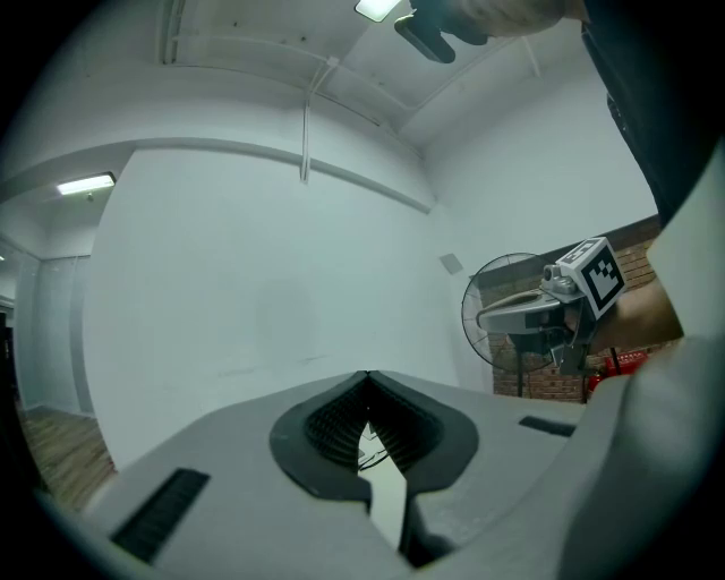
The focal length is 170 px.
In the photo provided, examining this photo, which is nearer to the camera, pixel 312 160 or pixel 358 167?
pixel 312 160

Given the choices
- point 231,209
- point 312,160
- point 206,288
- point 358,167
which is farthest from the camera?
point 358,167

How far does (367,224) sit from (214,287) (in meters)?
0.900

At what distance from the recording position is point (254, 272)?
63.7 centimetres

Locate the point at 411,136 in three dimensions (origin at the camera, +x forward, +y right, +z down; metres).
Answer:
(1.612, 0.574, -1.829)

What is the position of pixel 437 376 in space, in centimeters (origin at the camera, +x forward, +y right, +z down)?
(115.4, 56.0, 66.8)

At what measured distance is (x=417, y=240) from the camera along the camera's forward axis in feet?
4.462

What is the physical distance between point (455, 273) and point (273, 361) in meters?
1.609

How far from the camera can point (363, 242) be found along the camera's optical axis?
1.010 meters

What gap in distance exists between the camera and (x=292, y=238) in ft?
2.514

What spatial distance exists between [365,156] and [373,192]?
322 mm

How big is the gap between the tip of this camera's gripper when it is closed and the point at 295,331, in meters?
0.663

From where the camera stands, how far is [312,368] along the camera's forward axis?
27.11 inches

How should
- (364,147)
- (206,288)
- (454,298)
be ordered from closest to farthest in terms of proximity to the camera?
(206,288) < (364,147) < (454,298)

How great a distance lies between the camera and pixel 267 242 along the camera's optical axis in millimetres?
692

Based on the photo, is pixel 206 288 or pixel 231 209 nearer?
pixel 206 288

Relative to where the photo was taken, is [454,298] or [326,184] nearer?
[326,184]

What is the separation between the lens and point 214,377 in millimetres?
466

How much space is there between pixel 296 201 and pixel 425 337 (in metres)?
1.185

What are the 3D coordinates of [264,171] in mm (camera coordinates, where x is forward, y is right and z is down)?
(735, -531, -627)

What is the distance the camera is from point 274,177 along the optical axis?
2.505 feet

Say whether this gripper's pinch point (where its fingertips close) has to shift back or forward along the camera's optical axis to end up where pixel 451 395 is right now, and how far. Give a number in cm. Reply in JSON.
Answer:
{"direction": "back", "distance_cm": 4.5}

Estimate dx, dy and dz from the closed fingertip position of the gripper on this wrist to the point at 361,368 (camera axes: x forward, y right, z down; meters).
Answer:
(0.712, -0.018, 0.354)

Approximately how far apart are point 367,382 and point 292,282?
705mm

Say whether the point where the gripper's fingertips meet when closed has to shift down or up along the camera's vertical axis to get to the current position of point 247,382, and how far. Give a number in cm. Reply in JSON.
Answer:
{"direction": "down", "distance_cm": 30.5}

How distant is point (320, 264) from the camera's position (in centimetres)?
82.1

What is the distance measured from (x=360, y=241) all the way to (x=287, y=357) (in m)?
0.732
